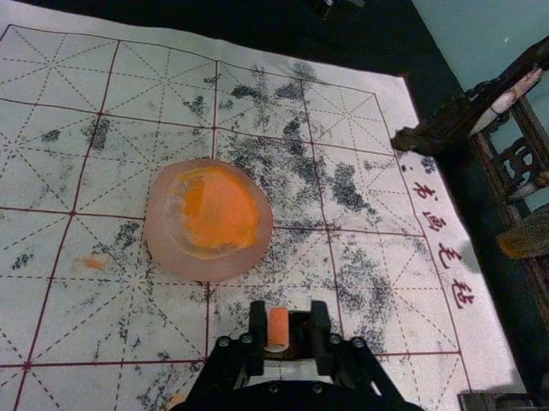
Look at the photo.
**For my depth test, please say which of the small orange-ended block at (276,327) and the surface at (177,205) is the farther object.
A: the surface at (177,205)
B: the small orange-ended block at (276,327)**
A

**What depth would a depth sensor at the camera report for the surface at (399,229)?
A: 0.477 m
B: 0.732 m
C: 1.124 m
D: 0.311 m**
D

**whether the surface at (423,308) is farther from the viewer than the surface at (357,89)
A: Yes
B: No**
B

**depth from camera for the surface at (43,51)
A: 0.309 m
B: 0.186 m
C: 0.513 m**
A

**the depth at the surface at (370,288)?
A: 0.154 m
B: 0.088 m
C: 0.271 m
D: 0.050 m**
C

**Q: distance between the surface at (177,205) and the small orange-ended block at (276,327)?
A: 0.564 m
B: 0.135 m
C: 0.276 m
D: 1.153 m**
B

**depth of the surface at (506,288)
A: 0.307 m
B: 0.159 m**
A

